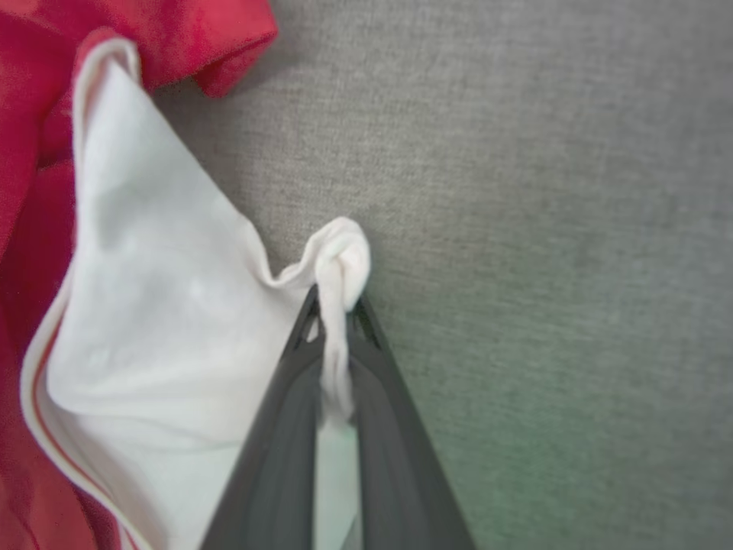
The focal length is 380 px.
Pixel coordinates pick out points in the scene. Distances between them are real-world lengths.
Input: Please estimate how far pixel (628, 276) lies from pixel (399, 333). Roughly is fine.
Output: Approx. 6 cm.
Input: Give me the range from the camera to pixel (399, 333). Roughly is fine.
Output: Approx. 10 cm.
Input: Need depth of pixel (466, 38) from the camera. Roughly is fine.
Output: Approx. 10 cm.
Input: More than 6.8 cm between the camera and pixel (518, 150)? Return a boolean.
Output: True
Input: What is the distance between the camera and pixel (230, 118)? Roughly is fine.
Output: Approx. 10 cm.
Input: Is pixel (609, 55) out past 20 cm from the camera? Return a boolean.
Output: False
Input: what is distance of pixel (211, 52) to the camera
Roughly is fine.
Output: Approx. 8 cm.
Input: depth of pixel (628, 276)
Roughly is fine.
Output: Approx. 9 cm.
